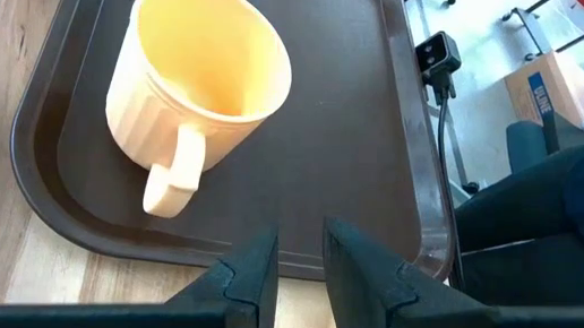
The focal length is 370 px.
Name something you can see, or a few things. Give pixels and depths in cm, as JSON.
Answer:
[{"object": "cup", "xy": [200, 78], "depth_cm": 22.7}]

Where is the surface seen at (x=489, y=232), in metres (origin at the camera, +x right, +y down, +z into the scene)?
(0.489, 0.171, 0.931)

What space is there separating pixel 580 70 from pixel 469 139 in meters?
1.316

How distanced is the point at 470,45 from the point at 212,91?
10.934 ft

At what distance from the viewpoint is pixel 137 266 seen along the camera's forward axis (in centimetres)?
20.7

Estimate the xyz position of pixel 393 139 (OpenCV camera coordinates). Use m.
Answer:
(0.107, -0.026, 0.396)

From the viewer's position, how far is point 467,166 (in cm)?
225.7

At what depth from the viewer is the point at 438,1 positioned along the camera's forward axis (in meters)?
3.078

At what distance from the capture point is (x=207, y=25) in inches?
7.87

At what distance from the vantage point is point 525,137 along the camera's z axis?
1440 millimetres

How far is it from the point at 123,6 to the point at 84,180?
0.144 m

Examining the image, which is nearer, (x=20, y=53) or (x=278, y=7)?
(x=20, y=53)

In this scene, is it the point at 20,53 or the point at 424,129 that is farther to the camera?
the point at 424,129

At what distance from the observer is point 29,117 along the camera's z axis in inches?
7.34

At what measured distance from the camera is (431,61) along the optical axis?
0.453 m

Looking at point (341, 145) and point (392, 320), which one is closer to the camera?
point (392, 320)

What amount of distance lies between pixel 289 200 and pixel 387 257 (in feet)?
0.686

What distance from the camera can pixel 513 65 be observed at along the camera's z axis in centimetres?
340.7
